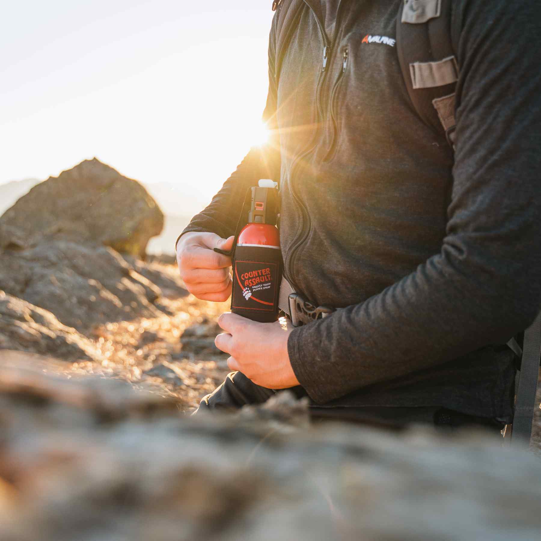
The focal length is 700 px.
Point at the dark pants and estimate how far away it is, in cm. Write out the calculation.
Location: (365, 415)
Opposite edges: (206, 395), (503, 426)
Apparent span = √((503 − 206)² + (426 − 395)²) = 299 px
Actual span ≈ 40.6 cm
Depth = focal length × actual span / apparent span = 700 × 40.6 / 299 = 95.1 cm
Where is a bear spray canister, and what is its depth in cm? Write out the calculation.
Location: (258, 258)
Opposite edges: (254, 319), (264, 180)
Apparent span = √((264 − 254)² + (319 − 180)²) = 139 px
Actual span ≈ 22.0 cm
Depth = focal length × actual span / apparent span = 700 × 22.0 / 139 = 110.8 cm
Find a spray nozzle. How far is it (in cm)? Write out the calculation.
Location: (264, 203)
Opposite edges: (261, 223), (267, 178)
Apparent span = √((267 − 261)² + (223 − 178)²) = 45 px
Actual span ≈ 7.3 cm
Depth = focal length × actual span / apparent span = 700 × 7.3 / 45 = 113.6 cm
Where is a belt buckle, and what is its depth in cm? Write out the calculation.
Location: (305, 310)
Opposite edges: (289, 307), (329, 315)
Apparent span = √((329 − 289)² + (315 − 307)²) = 41 px
Actual span ≈ 6.0 cm
Depth = focal length × actual span / apparent span = 700 × 6.0 / 41 = 102.4 cm
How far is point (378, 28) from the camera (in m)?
0.970
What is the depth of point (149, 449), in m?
0.558
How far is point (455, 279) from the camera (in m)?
0.843
